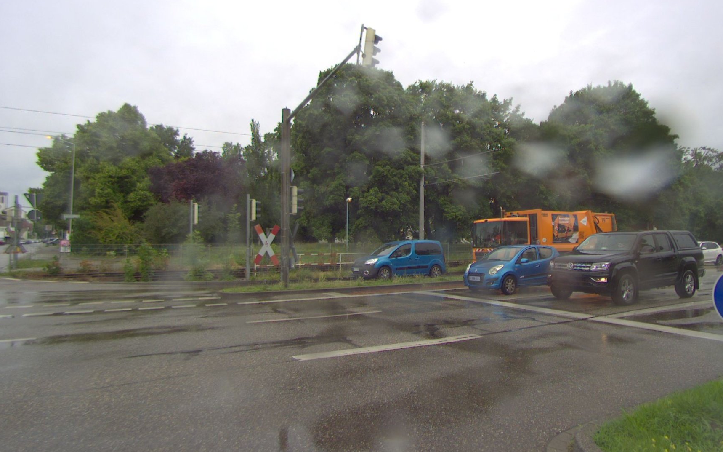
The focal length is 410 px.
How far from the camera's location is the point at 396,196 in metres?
32.9

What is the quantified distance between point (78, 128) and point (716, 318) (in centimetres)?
5622

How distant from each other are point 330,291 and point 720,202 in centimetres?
8095

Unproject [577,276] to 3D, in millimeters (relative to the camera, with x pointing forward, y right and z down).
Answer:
(10044, 5356, 1212)

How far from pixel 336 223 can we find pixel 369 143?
24.4ft

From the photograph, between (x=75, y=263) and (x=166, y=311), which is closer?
(x=75, y=263)

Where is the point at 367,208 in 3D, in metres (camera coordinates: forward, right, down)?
(32.54, 0.52, -1.34)

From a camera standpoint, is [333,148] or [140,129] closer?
[333,148]

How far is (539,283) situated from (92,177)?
47158 millimetres

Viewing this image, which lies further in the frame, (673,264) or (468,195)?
(468,195)

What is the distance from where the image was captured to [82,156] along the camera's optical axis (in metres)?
46.6

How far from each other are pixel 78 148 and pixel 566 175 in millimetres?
54406

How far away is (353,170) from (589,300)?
28.2 m

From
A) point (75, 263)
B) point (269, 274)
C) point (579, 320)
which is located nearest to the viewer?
point (579, 320)

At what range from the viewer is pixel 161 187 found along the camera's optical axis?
123ft

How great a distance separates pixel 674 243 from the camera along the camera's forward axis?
372cm

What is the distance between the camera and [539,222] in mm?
21191

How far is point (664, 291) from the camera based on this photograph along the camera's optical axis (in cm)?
376

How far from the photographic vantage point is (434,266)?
61.5 feet

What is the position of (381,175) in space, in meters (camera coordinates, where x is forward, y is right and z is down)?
(33.67, 1.66, -3.95)

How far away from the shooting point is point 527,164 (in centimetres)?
3920

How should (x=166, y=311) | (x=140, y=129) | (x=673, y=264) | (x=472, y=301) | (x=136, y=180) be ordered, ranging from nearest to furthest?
1. (x=673, y=264)
2. (x=472, y=301)
3. (x=166, y=311)
4. (x=136, y=180)
5. (x=140, y=129)

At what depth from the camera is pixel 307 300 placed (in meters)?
13.5
